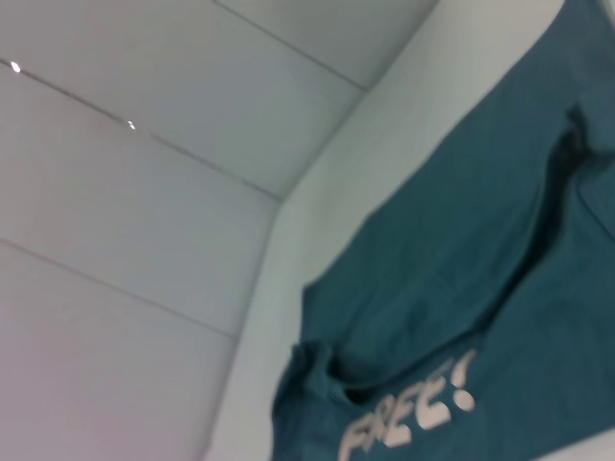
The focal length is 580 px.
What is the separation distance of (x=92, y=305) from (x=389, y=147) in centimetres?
58.8

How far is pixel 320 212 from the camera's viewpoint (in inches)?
39.92

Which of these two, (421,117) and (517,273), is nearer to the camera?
(517,273)

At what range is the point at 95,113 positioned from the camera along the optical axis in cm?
123.6

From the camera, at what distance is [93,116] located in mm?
1233

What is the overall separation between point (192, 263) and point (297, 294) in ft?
1.09

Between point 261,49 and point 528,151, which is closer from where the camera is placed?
point 528,151

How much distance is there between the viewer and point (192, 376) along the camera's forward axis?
3.411 feet

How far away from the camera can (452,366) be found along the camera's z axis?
422mm

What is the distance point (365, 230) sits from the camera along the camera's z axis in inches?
29.95

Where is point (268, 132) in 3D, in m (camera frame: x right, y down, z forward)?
(-0.094, -0.209, 1.208)

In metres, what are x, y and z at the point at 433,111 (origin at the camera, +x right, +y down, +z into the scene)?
(0.151, -0.152, 0.733)

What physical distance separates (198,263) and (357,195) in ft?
1.47

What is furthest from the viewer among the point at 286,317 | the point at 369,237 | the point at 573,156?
the point at 286,317

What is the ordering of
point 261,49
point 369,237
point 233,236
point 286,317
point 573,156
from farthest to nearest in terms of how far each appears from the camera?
point 233,236 → point 261,49 → point 286,317 → point 369,237 → point 573,156

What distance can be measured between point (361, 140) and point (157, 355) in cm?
51.8

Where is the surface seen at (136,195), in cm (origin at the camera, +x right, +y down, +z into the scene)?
(-35.9, -7.6, 118.9)

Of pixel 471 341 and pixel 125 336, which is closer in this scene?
pixel 471 341

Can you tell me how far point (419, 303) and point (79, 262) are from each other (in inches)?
29.12

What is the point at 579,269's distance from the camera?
36.4cm

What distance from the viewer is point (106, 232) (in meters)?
1.11

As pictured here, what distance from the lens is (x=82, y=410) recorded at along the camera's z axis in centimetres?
92.7

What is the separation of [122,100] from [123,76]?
0.06m
